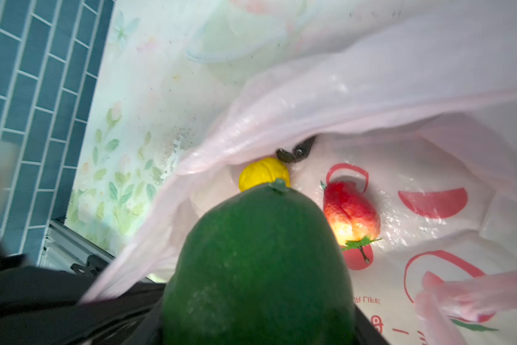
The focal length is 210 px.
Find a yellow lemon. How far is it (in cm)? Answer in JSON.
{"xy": [267, 170], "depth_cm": 26.2}
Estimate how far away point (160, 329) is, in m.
0.07
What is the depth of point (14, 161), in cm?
48.6
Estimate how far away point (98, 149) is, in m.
0.52
